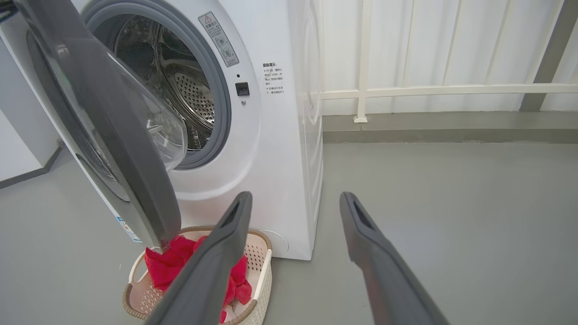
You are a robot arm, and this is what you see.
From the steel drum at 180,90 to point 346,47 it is 0.770 m.
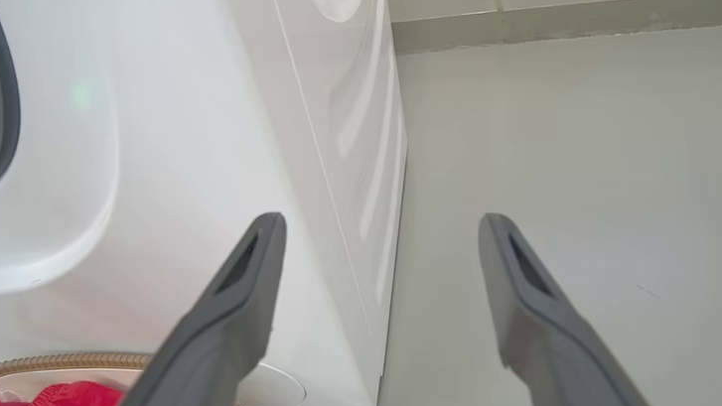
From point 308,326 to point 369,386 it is 0.108 m.
